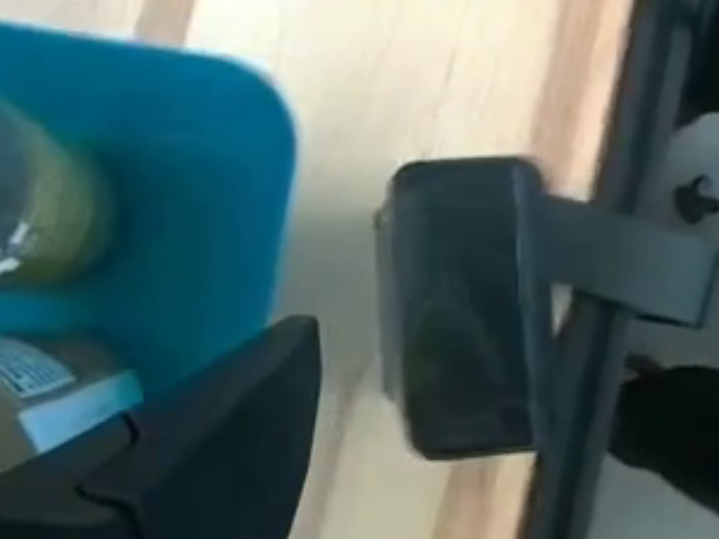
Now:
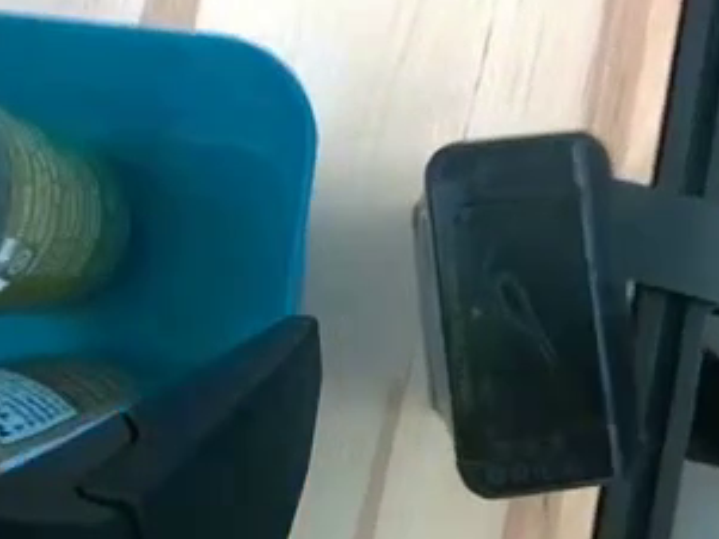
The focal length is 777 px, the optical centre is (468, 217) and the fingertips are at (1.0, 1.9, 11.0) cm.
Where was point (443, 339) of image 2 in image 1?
[399, 326]
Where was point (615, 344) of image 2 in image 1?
[540, 338]
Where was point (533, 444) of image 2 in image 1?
[470, 419]
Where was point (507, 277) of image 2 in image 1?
[455, 277]
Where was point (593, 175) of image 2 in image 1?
[529, 193]
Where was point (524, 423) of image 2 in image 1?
[463, 400]
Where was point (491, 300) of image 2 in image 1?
[441, 295]
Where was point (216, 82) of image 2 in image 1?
[204, 95]
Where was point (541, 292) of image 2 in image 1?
[481, 290]
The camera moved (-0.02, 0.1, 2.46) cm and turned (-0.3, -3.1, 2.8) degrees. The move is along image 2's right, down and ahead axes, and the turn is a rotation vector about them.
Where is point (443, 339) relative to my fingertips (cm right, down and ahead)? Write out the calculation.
Same point in image 1: (399, 326)
Lens distortion: small
With the camera's turn undone = (399, 326) rotated by (0.3, 3.1, -2.8) degrees = (447, 324)
Shift in y = 324 − 339 = -15 px
Pixels from centre = 324 − 217 = 107 px
Depth = (focal length × move down − pixels from centre × move ahead) ÷ shift = (777 × 0.1 − 107 × 2.46) ÷ (-15) = (77.7 − 263.22) ÷ (-15) = -185.52 ÷ (-15) = 12.4 cm
Right of the camera = (x − centre x) × depth ÷ focal length = (443 − 468) × 12.4 ÷ 777 = -0.4 cm
Down from the camera = (y − centre y) × depth ÷ focal length = (339 − 217) × 12.4 ÷ 777 = 1.9 cm
Offset = (right, down, depth) − fingertips = (-0.4, 1.9, 12.4) − (1.0, 1.9, 11.0) = (-1.4, 0.0, 1.4) cm
Would the fingertips close on that exact spot? maybe
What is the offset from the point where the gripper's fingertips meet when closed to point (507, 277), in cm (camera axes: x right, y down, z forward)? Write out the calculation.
Same point in image 1: (455, 277)
Lens distortion: small
With the camera's turn undone = (455, 277) rotated by (0.3, 3.1, -2.8) degrees = (500, 272)
Shift in x = 500 − 507 = -7 px, too small to triangulate
Estimated depth ≈ 12.6 cm
Right of the camera = (x − centre x) × depth ÷ focal length = (507 − 468) × 12.6 ÷ 777 = 0.6 cm
Down from the camera = (y − centre y) × depth ÷ focal length = (277 − 217) × 12.6 ÷ 777 = 1.0 cm
Offset = (right, down, depth) − fingertips = (0.6, 1.0, 12.6) − (1.0, 1.9, 11.0) = (-0.4, -0.9, 1.6) cm
Would the fingertips close on that exact spot? no
